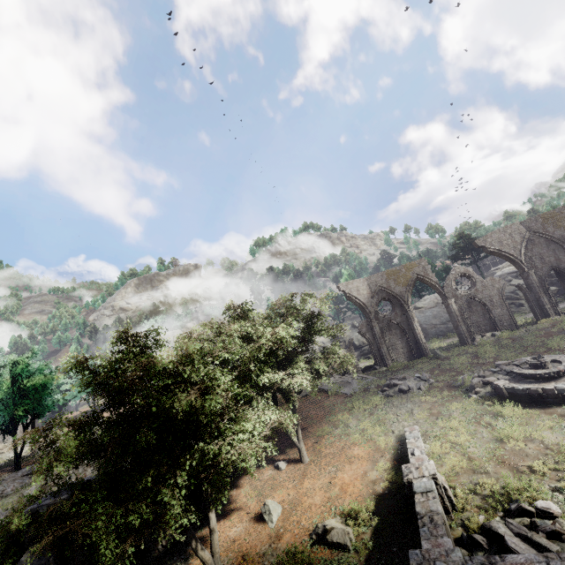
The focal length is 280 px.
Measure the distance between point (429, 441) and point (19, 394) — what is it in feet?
119

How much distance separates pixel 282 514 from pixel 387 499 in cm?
489

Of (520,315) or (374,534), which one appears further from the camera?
(520,315)

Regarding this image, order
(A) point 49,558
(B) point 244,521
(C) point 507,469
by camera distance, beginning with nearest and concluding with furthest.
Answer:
(A) point 49,558
(C) point 507,469
(B) point 244,521

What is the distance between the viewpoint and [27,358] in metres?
28.7

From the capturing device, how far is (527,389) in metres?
15.5

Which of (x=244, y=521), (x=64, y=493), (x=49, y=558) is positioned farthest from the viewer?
(x=244, y=521)

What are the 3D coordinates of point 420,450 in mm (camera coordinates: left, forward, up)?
(-6430, 13148, -7827)

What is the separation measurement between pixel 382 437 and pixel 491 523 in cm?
735

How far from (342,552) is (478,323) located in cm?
2567

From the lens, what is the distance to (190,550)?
12.7 metres

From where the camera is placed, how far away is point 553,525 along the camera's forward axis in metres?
8.33

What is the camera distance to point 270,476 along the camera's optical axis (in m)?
16.2

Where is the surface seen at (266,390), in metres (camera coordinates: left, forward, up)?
(0.94, 16.25, -6.22)

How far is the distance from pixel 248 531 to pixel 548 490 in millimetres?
12078

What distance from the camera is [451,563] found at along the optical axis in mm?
6883

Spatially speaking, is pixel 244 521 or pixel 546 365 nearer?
pixel 244 521

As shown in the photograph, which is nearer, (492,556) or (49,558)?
(492,556)

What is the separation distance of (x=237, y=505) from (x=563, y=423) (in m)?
16.4

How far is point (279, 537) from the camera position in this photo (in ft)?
39.3

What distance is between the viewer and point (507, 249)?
94.4ft

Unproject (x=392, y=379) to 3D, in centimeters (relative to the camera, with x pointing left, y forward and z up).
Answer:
(-942, 2422, -829)

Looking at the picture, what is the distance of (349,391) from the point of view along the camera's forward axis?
2503 centimetres
